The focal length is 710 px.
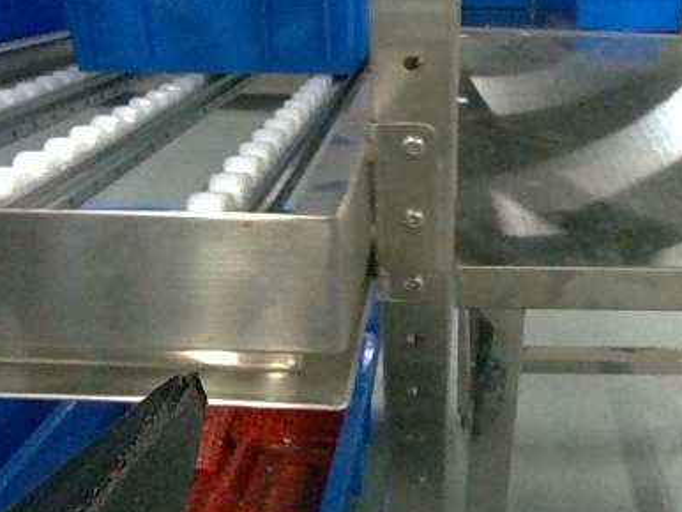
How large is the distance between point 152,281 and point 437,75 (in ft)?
0.608

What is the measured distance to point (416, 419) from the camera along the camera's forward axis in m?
0.551

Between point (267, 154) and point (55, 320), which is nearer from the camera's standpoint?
point (55, 320)

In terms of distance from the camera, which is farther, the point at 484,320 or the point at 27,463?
the point at 27,463

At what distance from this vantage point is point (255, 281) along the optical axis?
33.4cm

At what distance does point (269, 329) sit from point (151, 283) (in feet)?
0.190

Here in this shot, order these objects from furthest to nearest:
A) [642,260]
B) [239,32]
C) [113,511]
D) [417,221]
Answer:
1. [239,32]
2. [642,260]
3. [417,221]
4. [113,511]

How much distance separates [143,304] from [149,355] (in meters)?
0.025

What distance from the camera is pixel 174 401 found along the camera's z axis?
95 mm

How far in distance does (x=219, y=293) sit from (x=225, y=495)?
1.920 feet

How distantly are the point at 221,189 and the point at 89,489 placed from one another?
38.3 centimetres

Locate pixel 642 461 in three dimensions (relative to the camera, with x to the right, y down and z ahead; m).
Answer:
(0.595, 0.409, 1.358)

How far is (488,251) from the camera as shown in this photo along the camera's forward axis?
0.506 meters

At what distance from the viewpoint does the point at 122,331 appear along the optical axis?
35.1cm

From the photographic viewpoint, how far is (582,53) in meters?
0.931

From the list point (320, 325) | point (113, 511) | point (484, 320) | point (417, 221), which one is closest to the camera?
point (113, 511)

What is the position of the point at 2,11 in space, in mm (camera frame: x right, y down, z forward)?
(-433, -317, 956)

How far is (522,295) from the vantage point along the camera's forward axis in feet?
1.644

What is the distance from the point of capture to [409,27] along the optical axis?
0.378m

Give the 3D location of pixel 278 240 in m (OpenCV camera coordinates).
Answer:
(-0.028, -0.007, 0.328)

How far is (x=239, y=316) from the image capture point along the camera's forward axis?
34.3cm

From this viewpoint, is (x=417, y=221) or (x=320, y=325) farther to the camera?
(x=417, y=221)

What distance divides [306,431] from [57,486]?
882mm
